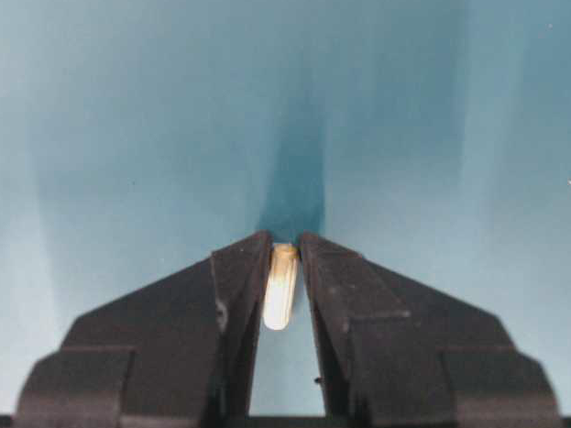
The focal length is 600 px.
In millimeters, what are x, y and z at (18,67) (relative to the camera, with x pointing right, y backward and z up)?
(-63, -142, 35)

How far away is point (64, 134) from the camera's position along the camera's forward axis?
0.481 feet

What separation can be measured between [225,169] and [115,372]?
8.5cm

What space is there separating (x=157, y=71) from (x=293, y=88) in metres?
0.03

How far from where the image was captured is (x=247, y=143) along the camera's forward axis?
0.15 metres

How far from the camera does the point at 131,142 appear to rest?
0.15 metres

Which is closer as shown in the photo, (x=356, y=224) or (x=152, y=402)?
(x=152, y=402)

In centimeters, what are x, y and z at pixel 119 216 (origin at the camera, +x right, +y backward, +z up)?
(-4.3, -15.4, -0.1)

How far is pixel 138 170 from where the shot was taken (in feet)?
0.49

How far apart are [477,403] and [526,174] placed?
3.99 inches

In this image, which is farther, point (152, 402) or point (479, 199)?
point (479, 199)

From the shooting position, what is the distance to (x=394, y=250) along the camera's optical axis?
161mm

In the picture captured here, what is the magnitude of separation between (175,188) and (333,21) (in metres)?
0.06

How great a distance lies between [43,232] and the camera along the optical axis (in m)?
0.15

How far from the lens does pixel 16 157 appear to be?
0.15 metres

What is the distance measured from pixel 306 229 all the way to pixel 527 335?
0.233 ft

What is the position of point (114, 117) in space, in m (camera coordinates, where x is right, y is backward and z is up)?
(-0.042, -0.146, 0.024)

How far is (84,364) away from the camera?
73 millimetres

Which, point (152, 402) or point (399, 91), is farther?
point (399, 91)

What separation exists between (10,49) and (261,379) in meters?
0.11

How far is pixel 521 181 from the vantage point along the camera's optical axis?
156mm
